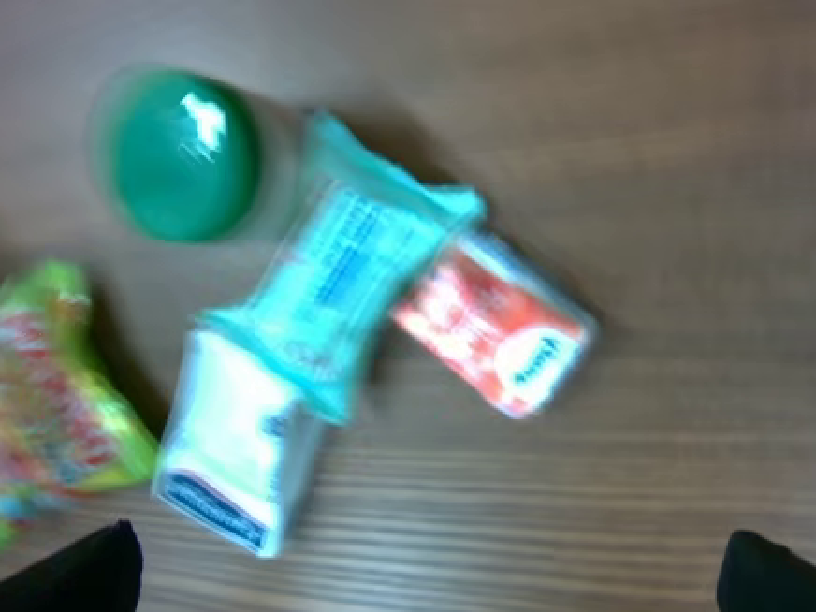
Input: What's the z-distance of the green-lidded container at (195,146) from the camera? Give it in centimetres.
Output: 22.7 cm
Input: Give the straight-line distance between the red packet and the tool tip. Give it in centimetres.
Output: 16.7 cm
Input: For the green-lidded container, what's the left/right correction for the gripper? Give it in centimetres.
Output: 8.9 cm to the left
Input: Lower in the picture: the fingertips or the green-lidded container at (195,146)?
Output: the fingertips
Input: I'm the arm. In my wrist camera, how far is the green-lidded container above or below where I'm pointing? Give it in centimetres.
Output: 4.1 cm up
